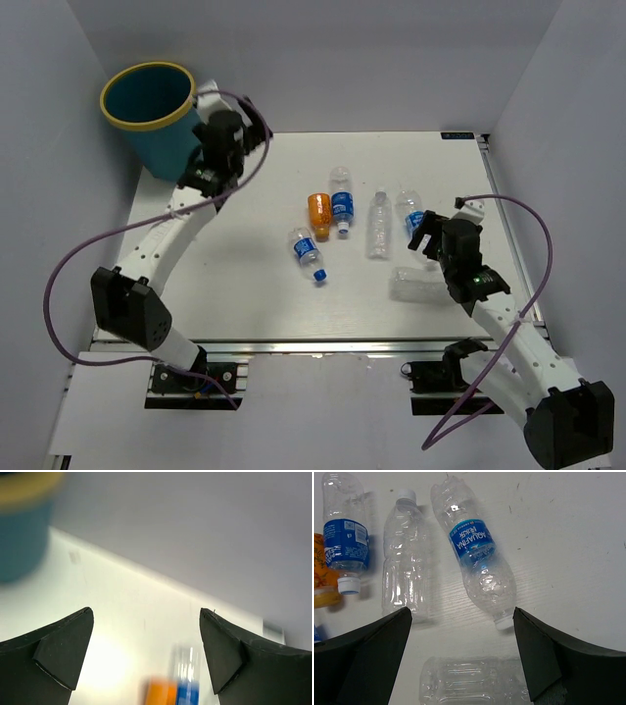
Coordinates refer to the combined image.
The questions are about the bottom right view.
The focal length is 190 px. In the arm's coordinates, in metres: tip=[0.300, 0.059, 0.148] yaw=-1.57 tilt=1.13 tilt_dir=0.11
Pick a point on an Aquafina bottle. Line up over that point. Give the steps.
Aquafina bottle: pixel (479, 561)
Spot straight below the gripper: (486, 623)
Error right in the picture ~ 0.000 m
Error up in the picture ~ 0.071 m
Picture right, in the arm's axes = (cos(yaw), sin(yaw)) = (cos(-1.57), sin(-1.57)) = (0.001, -1.000)
Picture up, in the arm's axes = (-sin(yaw), cos(yaw)) = (1.000, 0.001)
Move = error right * picture right + error up * picture up = 0.000 * (0.001, -1.000) + 0.071 * (1.000, 0.001) = (0.071, 0.000) m
New position = tip + move = (0.300, 0.059) + (0.071, 0.000) = (0.371, 0.059) m
Length of the move = sqrt(0.071**2 + 0.000**2) = 0.071 m
Lined up before moving (within 0.02 m)? 0.071 >= 0.02, so no
